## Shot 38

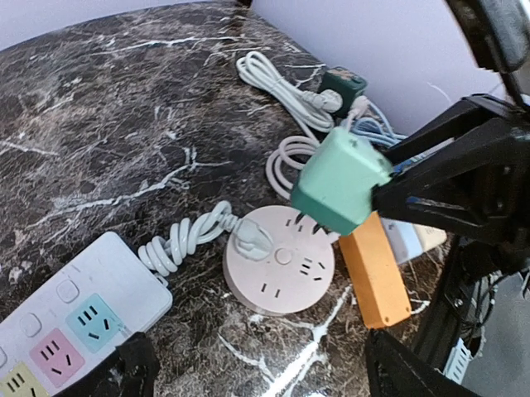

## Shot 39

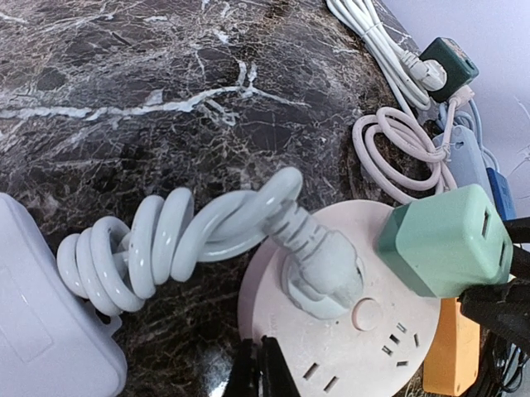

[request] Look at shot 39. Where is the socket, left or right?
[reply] Right
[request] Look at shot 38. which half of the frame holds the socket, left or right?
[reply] Left
